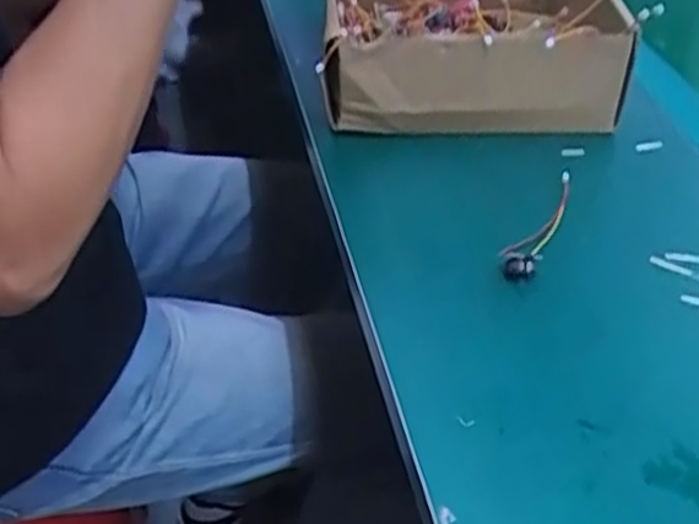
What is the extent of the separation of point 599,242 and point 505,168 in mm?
76

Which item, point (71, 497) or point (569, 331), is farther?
point (71, 497)

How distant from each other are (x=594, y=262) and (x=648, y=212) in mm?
60

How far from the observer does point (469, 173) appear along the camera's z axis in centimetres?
51.6

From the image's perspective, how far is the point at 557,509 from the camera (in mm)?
347

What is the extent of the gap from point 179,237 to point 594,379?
53.3cm

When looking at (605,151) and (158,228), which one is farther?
(158,228)

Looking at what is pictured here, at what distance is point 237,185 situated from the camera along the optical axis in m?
0.844

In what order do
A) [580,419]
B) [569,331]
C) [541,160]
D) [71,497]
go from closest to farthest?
1. [580,419]
2. [569,331]
3. [541,160]
4. [71,497]

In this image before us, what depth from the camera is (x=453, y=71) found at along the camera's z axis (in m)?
0.510

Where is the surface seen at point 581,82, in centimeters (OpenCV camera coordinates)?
(14.2, -10.9, 51.7)

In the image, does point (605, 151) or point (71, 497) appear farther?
point (71, 497)

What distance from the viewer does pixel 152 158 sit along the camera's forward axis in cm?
72.6

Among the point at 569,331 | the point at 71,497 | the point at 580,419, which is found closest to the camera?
the point at 580,419

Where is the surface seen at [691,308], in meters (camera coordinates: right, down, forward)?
(0.175, 0.024, 0.435)

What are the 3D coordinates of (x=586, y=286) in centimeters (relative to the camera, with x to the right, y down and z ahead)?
(12.4, 1.3, 44.4)

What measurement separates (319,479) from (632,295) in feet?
1.936

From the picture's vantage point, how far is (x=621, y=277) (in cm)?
45.2

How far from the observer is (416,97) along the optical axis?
1.698 ft

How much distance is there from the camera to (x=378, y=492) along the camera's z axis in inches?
36.85

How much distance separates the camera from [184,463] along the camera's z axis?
0.629 meters

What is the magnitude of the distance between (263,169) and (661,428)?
1.805 feet

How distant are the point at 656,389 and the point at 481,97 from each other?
0.716 ft
